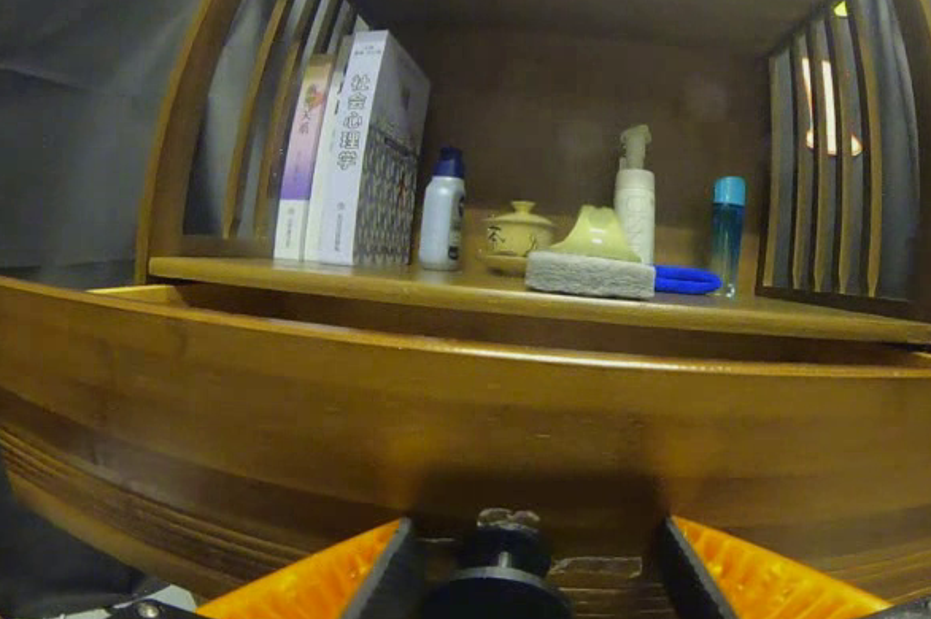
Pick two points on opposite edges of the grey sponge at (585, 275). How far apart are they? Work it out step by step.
Real size ≈ 7.2 cm
Edges: (527, 269), (653, 282)
Size in the image = √((653 - 527)² + (282 - 269)²) = 127 px
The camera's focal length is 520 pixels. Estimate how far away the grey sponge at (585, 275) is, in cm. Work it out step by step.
Distance from the camera = focal length · real size / size in the image = 520 · 7.2 / 127 = 29.5 cm
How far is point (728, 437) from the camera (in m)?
0.139
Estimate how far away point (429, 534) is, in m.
0.146
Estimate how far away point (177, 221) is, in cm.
29.6
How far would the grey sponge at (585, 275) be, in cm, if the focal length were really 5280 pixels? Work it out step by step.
Distance from the camera = focal length · real size / size in the image = 5280 · 7.2 / 127 = 299.3 cm
